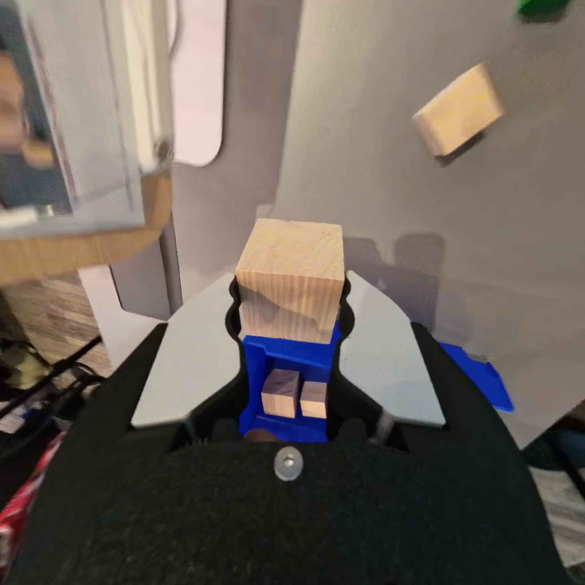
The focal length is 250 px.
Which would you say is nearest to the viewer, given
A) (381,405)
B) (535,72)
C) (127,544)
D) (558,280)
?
(127,544)

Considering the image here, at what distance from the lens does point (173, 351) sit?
0.08 m

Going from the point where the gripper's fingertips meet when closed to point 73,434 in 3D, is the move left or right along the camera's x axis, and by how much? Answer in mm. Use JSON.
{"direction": "left", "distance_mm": 50}

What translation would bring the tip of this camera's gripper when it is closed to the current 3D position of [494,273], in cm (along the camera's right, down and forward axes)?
(22.4, -1.1, 12.8)

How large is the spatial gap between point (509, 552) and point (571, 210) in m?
0.32

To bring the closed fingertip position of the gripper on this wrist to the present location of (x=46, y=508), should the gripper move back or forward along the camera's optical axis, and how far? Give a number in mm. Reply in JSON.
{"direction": "back", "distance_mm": 97}

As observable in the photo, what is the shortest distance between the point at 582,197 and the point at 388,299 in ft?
0.88

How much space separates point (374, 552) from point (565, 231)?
0.34 m

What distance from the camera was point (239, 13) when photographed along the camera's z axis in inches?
8.20

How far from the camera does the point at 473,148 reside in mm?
222

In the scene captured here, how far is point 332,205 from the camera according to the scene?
271mm

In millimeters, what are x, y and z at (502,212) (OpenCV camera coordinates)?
(207, -79, 241)

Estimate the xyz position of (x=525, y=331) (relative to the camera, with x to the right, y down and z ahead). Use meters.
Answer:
(0.281, 0.047, 0.296)

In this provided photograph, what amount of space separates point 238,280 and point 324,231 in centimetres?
5.3

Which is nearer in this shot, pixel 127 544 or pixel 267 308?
pixel 127 544

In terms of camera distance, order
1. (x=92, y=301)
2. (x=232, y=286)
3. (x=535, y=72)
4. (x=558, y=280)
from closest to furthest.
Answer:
(x=232, y=286)
(x=535, y=72)
(x=558, y=280)
(x=92, y=301)

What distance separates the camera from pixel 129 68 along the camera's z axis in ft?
0.42

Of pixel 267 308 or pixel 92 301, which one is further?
pixel 92 301

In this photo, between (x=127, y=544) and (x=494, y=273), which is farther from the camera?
(x=494, y=273)

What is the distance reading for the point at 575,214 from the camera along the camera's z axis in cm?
23.0

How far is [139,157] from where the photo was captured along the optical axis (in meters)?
0.15

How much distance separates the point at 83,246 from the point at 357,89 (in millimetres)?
249

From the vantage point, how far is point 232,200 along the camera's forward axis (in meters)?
0.29

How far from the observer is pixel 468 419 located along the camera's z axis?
60mm

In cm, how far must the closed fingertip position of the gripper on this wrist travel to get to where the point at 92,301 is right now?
44.8

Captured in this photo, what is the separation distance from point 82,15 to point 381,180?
9.10 inches

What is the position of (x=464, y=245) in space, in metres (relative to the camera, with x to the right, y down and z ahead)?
(0.185, -0.050, 0.263)
